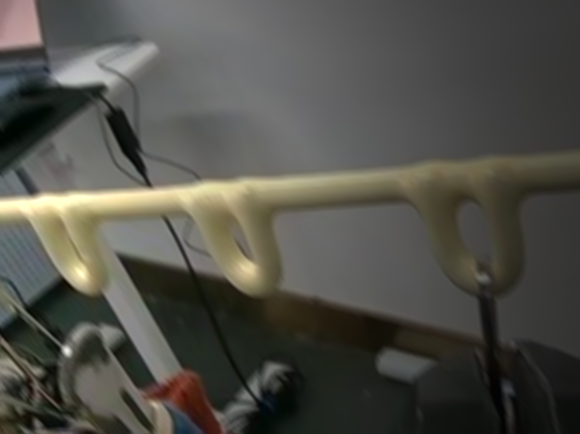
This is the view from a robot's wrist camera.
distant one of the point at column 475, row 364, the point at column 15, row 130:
The point at column 15, row 130.
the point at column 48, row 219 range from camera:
0.143 meters.
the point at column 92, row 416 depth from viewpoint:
0.174 meters.
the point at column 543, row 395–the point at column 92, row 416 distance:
0.117 meters.
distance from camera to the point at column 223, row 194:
0.118 meters.
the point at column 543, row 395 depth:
0.081 meters.
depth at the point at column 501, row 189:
0.094 meters.
